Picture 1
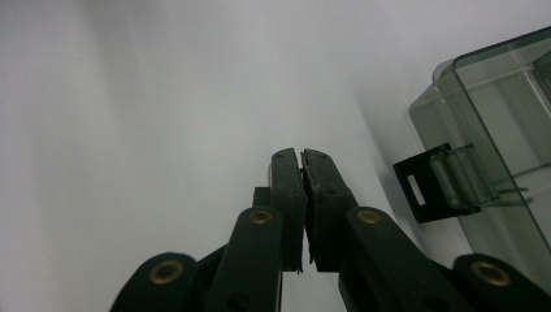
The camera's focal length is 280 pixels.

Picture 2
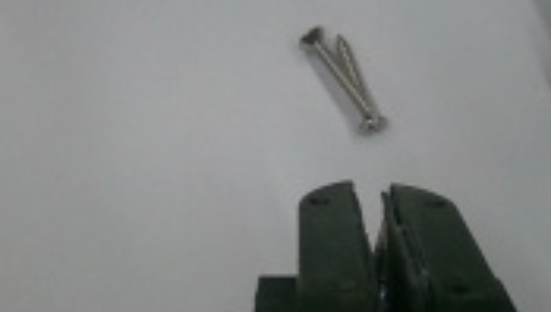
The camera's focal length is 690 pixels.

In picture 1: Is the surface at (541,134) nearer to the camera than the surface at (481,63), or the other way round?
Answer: The surface at (481,63).
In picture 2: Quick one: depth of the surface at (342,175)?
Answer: 0.153 m.
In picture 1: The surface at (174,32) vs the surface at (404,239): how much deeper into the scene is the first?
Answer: 0.092 m.
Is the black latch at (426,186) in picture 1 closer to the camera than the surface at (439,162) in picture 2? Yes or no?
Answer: Yes.
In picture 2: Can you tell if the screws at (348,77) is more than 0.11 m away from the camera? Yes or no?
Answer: Yes.
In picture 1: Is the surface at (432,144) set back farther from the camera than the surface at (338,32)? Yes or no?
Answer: No.
